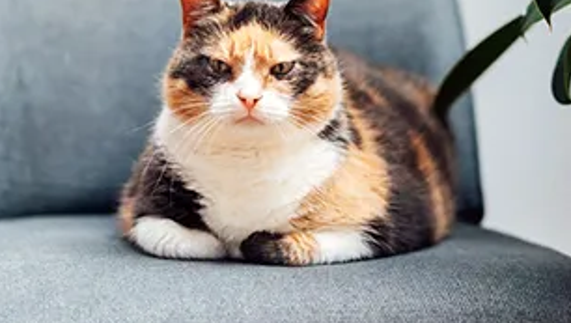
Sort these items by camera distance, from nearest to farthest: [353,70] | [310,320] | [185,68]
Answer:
[310,320] → [185,68] → [353,70]

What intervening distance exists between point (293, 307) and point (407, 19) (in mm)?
750

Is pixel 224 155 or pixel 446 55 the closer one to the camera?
pixel 224 155

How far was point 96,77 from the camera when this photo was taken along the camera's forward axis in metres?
1.78

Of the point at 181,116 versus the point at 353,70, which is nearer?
the point at 181,116

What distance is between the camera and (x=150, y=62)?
5.88 ft

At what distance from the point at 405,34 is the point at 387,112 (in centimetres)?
28

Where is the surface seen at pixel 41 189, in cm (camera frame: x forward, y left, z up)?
(175, 31, -4)

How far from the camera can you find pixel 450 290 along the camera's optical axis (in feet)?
4.11

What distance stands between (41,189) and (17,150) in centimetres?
6

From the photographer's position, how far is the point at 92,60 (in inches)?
70.0

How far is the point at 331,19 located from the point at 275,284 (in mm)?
668

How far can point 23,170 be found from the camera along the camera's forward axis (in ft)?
5.72

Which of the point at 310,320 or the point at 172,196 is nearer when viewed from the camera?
the point at 310,320

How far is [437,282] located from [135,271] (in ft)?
0.94

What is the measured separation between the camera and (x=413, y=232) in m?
1.45

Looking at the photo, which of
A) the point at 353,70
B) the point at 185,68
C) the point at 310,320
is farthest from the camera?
the point at 353,70

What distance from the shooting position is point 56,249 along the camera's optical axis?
1.43 meters

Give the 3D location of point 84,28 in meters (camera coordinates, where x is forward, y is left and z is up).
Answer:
(1.78, 0.26, 0.17)

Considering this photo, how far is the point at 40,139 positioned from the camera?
1756mm

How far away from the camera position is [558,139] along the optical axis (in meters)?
2.25

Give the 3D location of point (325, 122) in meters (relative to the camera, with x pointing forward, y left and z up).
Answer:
(1.42, -0.04, 0.04)

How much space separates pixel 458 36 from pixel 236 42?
0.59 meters
